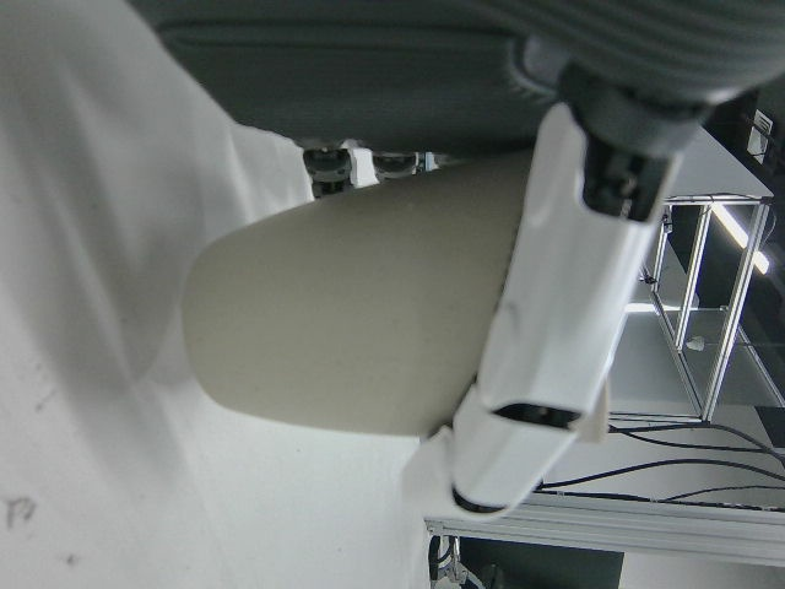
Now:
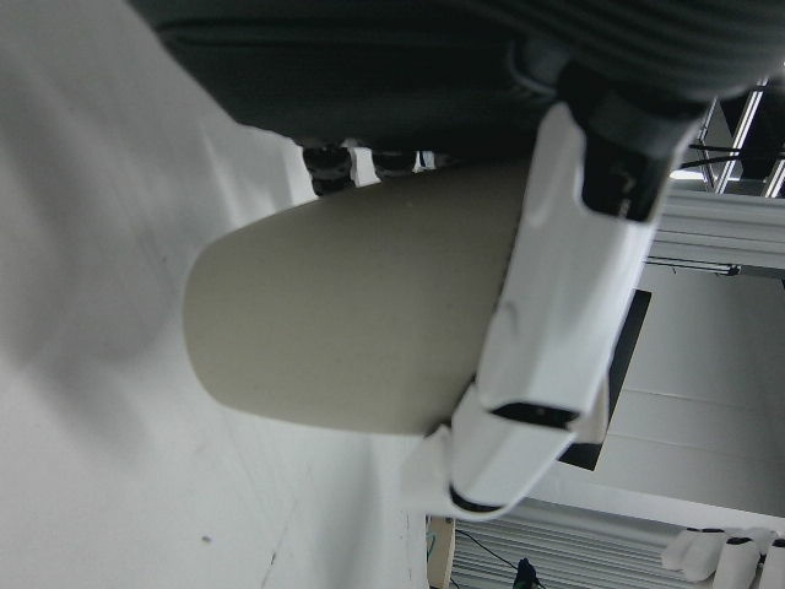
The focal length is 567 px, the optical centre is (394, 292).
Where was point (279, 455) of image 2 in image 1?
out of view
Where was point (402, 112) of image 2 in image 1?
on the gripper
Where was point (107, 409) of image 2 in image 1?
out of view
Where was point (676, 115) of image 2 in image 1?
on the gripper
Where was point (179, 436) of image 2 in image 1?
out of view
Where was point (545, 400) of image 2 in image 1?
moved
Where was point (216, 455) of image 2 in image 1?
out of view
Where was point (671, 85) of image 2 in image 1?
on the gripper
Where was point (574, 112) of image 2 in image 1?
on the gripper
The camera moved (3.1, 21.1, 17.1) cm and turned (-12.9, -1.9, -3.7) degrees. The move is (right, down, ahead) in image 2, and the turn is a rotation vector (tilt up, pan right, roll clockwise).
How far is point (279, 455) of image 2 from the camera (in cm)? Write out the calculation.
Match in image 1: out of view, so can't triangulate
Depth by eye ~ 33.9 cm
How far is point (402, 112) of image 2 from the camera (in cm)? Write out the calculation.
Match in image 1: it moves with the camera, so can't triangulate
Depth by eye ~ 8.6 cm
